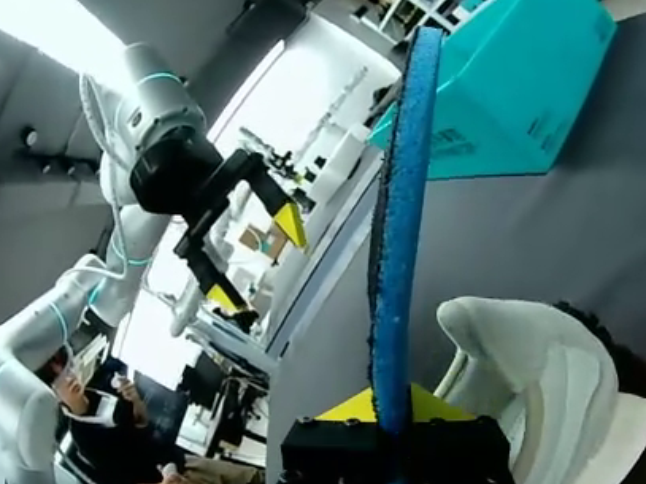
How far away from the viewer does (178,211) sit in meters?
0.312

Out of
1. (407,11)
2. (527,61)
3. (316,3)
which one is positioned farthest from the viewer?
(316,3)

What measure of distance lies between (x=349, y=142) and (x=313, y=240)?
0.763 m

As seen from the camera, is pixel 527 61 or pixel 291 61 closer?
pixel 527 61

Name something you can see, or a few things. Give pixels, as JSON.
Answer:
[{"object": "shoe", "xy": [548, 397]}, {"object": "insole", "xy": [402, 191]}]

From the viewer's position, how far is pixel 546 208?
0.257m

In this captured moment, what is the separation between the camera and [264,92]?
4503 millimetres

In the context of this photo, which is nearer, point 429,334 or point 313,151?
point 429,334

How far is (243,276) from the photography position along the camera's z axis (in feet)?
15.017

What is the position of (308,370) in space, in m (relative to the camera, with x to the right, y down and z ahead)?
(-0.037, 0.258, 0.644)

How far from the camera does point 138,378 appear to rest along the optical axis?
2486 mm

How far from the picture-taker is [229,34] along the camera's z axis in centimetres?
421.4

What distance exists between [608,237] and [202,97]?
16.826 feet

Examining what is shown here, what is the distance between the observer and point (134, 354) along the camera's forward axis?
491.5cm

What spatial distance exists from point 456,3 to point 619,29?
3731 millimetres

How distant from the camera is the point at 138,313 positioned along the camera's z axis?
483.8 cm

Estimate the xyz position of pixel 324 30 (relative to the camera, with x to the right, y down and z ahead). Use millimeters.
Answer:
(-151, -3186, 4353)

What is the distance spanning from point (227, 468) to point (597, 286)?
5.178 feet
